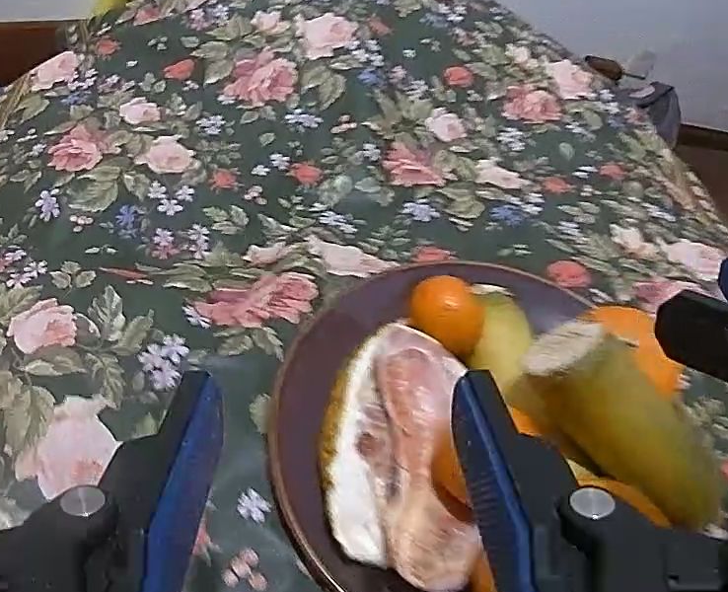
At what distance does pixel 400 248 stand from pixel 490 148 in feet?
0.56

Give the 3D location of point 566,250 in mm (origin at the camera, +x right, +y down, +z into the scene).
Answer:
(131, -28, 377)

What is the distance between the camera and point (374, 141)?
45.9 cm

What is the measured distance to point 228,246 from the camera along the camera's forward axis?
1.227ft

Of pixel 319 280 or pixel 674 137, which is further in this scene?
pixel 674 137

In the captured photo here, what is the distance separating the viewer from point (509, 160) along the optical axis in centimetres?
49.3

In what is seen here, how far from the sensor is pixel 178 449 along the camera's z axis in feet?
0.31

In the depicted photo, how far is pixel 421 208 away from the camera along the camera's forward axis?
16.56 inches

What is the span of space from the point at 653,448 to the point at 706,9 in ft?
6.05

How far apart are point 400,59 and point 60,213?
0.33m

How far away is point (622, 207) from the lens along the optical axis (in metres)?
0.43

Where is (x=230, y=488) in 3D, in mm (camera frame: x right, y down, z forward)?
(-49, 73, 217)

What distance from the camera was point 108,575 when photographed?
67 mm

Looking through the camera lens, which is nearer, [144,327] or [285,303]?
[144,327]

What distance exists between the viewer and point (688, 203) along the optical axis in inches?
19.93

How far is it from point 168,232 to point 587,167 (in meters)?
0.34

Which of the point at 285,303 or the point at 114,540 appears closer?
the point at 114,540

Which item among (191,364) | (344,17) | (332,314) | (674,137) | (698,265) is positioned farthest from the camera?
(674,137)

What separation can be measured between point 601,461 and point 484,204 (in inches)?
10.23

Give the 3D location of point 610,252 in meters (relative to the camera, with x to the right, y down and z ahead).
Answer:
(0.172, -0.028, 0.399)

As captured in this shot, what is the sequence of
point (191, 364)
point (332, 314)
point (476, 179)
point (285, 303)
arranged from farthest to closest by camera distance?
point (476, 179) > point (285, 303) > point (332, 314) > point (191, 364)

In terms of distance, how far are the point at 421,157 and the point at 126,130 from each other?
234 millimetres

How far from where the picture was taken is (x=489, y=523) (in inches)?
3.56
